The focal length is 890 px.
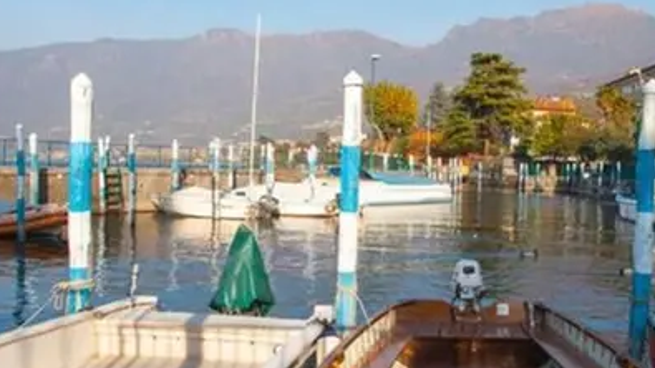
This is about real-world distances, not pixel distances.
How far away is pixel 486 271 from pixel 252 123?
21.0m

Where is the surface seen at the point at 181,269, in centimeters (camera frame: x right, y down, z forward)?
(-408, 243, 2588)

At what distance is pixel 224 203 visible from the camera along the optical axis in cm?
4139

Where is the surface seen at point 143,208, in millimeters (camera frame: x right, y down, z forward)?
(-9490, 1297, 48158)

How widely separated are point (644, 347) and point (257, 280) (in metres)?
5.68

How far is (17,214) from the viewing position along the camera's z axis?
31.3m

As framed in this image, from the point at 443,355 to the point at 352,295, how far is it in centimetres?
193

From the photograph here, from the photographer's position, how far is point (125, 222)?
4019 centimetres

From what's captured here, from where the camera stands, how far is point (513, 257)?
2847cm

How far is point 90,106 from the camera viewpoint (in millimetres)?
11051

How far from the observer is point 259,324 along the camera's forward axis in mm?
10282

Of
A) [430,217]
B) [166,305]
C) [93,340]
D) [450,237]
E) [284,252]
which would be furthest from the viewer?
[430,217]

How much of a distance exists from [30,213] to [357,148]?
2497 centimetres

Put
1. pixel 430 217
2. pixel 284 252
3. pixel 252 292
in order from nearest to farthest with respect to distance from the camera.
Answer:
1. pixel 252 292
2. pixel 284 252
3. pixel 430 217

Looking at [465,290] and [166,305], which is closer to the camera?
[465,290]

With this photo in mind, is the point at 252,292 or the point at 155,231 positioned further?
the point at 155,231

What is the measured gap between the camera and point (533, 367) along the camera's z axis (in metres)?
9.70

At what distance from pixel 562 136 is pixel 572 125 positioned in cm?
150

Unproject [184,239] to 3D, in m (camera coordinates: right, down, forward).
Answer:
(-5.22, 2.09, 34.00)

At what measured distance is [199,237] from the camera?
3474 centimetres

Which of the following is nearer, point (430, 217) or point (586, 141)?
point (430, 217)

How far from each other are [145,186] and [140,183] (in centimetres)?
34

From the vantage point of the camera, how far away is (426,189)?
55667 mm
